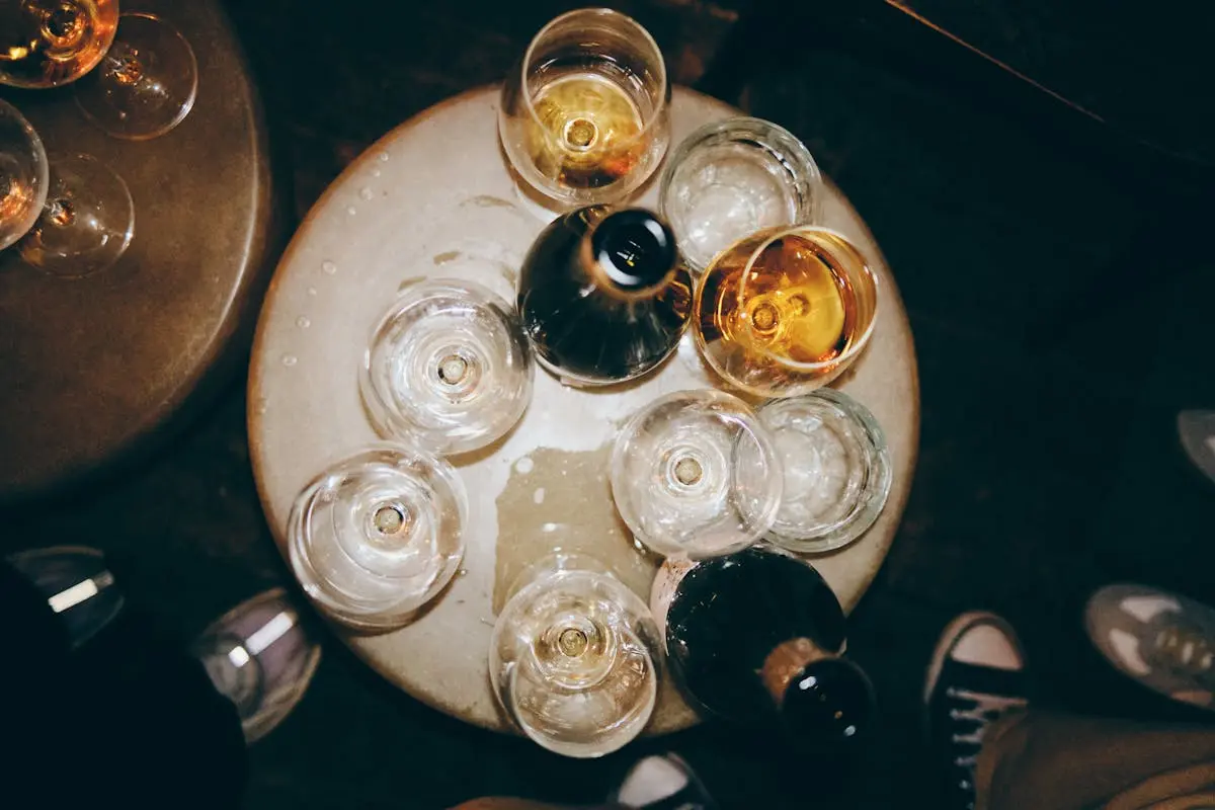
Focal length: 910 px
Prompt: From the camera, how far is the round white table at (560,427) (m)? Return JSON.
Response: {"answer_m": 0.487}

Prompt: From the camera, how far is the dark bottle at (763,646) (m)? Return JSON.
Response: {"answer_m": 0.394}

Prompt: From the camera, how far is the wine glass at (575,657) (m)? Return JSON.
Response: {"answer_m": 0.441}

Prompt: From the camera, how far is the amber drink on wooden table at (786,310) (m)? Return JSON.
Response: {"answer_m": 0.444}

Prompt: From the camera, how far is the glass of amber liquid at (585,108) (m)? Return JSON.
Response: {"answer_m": 0.458}

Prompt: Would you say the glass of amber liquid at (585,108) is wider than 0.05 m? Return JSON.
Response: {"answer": true}

